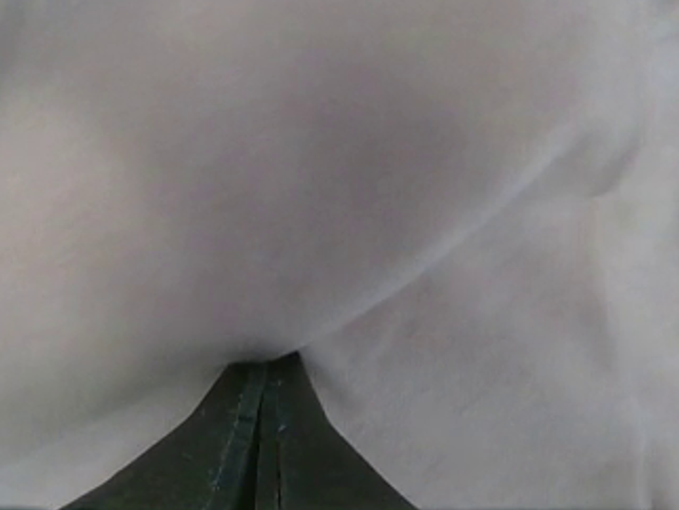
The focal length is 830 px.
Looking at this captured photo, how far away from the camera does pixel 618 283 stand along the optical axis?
165 millimetres

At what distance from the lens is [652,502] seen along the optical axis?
0.188m

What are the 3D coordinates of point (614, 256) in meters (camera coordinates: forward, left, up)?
(0.163, -0.053, 0.000)

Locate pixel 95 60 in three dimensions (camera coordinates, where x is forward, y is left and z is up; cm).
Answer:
(11.4, 3.4, 2.7)

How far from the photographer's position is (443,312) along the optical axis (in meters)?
0.155

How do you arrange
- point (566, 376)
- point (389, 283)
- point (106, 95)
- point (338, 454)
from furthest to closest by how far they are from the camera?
point (566, 376)
point (389, 283)
point (106, 95)
point (338, 454)

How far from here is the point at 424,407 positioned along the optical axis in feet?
0.529

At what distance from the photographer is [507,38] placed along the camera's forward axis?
0.130 m

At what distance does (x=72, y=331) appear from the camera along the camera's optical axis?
128 mm

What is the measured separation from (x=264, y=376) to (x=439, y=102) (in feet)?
0.167

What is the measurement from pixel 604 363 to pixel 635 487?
0.035 metres

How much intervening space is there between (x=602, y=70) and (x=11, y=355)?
0.106 metres

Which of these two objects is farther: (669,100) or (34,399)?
(669,100)

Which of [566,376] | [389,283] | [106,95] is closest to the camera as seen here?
[106,95]

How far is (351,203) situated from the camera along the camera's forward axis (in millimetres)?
136

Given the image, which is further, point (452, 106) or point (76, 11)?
point (452, 106)

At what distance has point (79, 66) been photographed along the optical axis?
11.4 cm

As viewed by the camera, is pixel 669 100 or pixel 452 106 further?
pixel 669 100

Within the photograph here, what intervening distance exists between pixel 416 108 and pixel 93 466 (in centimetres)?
8.4

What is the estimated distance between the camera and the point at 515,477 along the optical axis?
17.4 centimetres

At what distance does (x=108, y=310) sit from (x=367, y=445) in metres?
0.060

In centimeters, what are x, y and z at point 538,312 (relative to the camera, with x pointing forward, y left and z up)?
(16.0, -3.8, -1.1)

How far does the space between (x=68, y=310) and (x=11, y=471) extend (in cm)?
3.4
